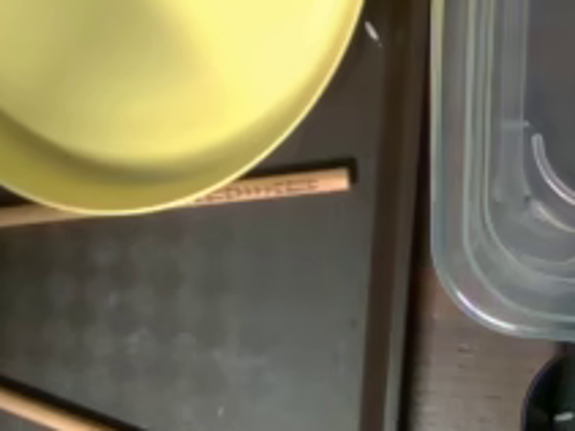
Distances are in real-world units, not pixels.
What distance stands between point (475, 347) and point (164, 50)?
14.5 centimetres

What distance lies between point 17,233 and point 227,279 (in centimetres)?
8.7

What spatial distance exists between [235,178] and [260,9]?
0.058m

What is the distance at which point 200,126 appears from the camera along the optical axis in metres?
0.305

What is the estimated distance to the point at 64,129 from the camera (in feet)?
1.053

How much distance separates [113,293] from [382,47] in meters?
0.132

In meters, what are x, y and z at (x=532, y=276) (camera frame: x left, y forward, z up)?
(-0.075, 0.280, -0.019)

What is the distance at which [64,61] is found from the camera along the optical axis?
31.9 cm

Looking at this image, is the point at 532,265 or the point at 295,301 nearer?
the point at 532,265

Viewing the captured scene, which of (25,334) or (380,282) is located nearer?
(380,282)

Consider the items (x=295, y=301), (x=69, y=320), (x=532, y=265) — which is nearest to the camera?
(x=532, y=265)

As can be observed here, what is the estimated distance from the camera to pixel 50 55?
1.050 ft

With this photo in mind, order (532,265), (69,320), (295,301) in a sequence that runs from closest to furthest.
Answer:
(532,265)
(295,301)
(69,320)

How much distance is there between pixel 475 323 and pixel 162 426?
0.121 metres

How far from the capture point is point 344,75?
11.51 inches

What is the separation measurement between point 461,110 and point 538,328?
0.071 meters

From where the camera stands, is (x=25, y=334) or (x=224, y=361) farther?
(x=25, y=334)

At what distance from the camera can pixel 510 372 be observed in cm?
28.7

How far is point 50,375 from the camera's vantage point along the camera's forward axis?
33.8cm

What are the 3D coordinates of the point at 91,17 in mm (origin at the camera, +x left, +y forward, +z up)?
(71, 314, 71)

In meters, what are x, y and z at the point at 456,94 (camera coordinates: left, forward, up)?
(-0.052, 0.278, 0.038)

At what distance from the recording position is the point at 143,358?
0.326 metres

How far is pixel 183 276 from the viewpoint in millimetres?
317
